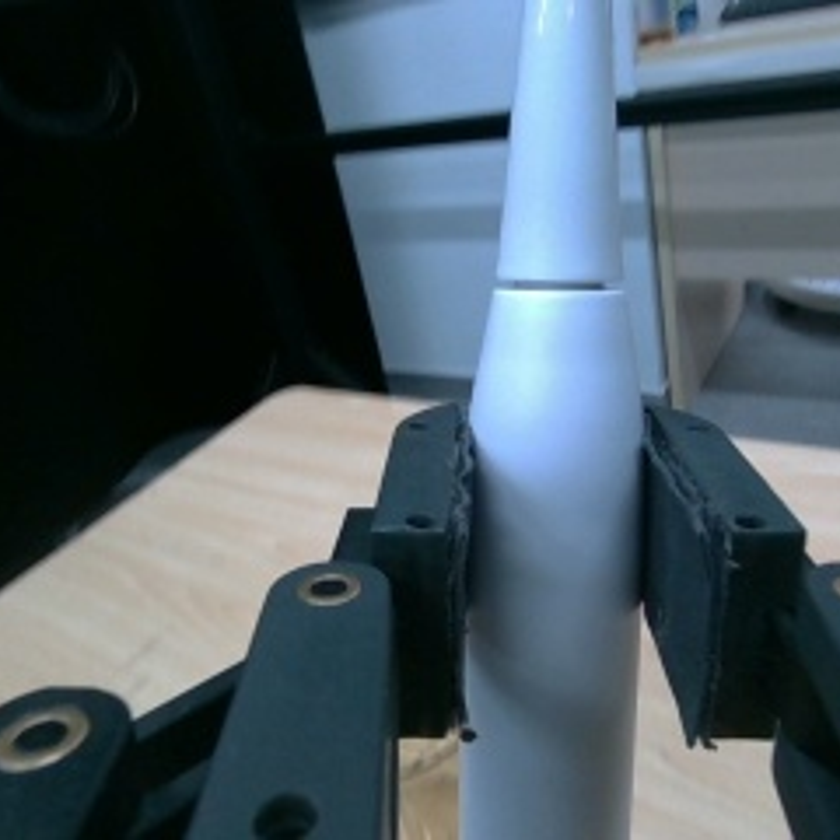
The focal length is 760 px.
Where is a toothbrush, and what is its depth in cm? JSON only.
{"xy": [551, 526], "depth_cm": 9.4}
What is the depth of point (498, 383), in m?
0.10
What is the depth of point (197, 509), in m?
0.54
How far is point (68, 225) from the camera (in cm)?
129.2
